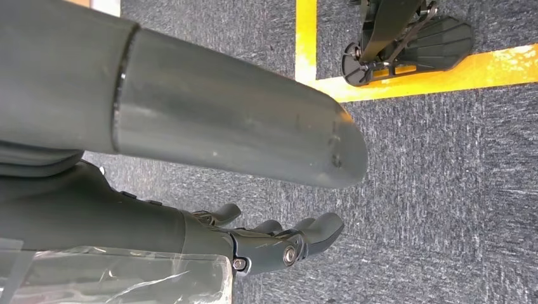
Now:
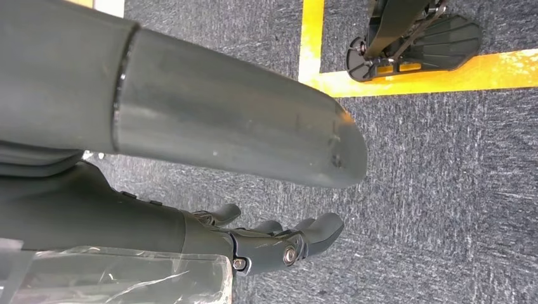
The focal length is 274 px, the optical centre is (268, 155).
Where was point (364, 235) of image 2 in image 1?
[370, 240]
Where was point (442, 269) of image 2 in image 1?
[452, 270]
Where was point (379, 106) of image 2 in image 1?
[377, 110]
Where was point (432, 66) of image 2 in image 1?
[427, 67]
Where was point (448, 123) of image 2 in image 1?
[447, 122]
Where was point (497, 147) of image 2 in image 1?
[498, 144]
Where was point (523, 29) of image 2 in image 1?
[514, 27]
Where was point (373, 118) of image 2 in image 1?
[372, 121]
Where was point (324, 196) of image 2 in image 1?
[327, 202]
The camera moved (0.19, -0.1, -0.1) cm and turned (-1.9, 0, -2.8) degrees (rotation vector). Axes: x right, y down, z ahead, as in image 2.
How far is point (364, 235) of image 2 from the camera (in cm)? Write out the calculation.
In image 1: (370, 240)
Lens distortion: small
Without the rotation = (370, 240) rotated by (1.9, 0, 2.8) degrees = (365, 235)
Shift in x = 365 − 364 = 1 px, too small to triangulate
Depth ≈ 57.0 cm
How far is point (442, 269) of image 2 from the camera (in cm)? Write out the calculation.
In image 1: (452, 270)
Lens distortion: small
Without the rotation = (452, 270) rotated by (1.9, 0, 2.8) degrees = (444, 268)
Shift in x = 444 − 442 = 2 px, too small to triangulate
Depth ≈ 48.3 cm
